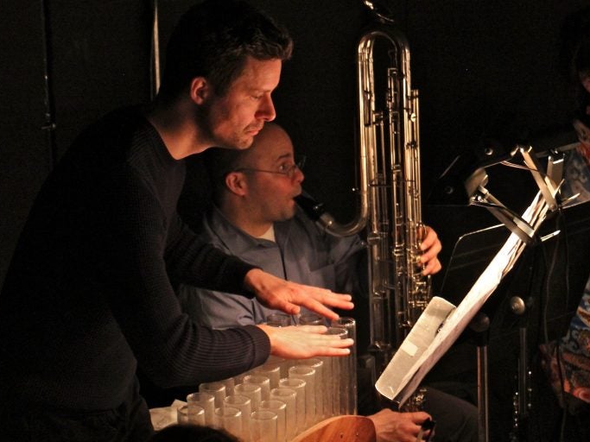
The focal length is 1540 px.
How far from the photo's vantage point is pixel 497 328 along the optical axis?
423 centimetres

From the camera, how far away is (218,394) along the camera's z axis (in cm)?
365

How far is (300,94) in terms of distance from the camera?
22.6 feet

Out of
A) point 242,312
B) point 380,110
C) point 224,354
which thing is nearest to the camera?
point 224,354

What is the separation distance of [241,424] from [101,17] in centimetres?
268

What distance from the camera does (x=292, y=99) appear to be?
6.86 m

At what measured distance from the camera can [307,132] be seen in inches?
275

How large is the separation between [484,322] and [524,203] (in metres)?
2.66

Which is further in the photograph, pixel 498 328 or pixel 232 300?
pixel 232 300

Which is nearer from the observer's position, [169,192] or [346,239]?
[169,192]

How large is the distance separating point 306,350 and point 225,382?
445mm

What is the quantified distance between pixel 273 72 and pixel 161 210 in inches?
23.8

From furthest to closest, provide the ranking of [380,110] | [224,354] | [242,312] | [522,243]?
1. [380,110]
2. [242,312]
3. [522,243]
4. [224,354]

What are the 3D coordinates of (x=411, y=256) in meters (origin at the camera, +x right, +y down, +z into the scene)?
(0.44, 0.13, 5.79)

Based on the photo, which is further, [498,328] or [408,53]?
[408,53]

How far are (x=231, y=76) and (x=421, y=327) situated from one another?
2.74 ft

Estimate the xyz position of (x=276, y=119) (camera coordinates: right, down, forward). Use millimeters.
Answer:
(-81, -453, 6891)

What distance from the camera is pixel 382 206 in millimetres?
6014

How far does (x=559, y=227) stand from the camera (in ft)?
14.0

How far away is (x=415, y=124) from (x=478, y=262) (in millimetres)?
1597

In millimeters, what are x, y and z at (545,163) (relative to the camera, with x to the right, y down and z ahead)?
(683, -157, 4207)

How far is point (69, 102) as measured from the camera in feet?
19.0

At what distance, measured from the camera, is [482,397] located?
14.9ft
